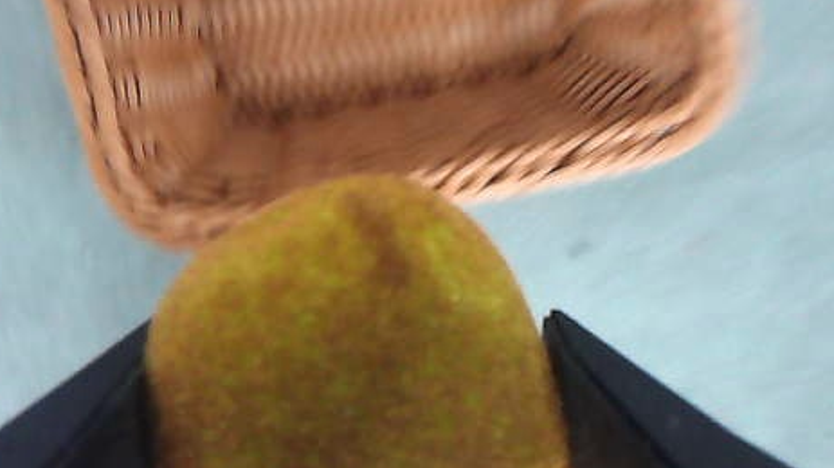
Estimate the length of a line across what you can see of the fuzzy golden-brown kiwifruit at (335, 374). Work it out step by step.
Physical size ≈ 5.2 cm
Edge pixels: (148, 374), (550, 374)
Apparent size = 550 - 148 = 402 px
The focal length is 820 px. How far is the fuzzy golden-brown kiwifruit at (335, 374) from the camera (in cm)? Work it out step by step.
Depth = focal length * physical size / apparent size = 820 * 5.2 / 402 = 10.6 cm
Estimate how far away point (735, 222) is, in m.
0.31
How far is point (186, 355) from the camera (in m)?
0.10
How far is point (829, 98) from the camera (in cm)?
30.7
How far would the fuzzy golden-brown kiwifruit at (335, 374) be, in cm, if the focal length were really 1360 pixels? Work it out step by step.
Depth = focal length * physical size / apparent size = 1360 * 5.2 / 402 = 17.6 cm
